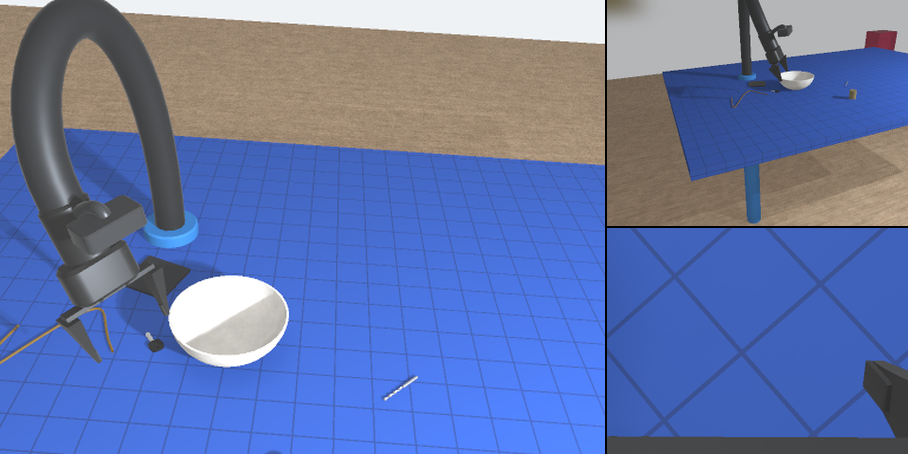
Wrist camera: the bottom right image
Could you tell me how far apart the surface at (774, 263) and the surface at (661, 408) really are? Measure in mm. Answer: 87 mm
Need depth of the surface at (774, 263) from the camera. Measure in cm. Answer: 24.1 cm
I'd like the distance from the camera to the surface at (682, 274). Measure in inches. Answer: 9.5 in
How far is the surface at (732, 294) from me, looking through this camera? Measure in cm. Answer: 24.0 cm
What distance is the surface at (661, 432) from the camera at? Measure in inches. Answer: 9.4 in
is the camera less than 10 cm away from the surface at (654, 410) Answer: nope
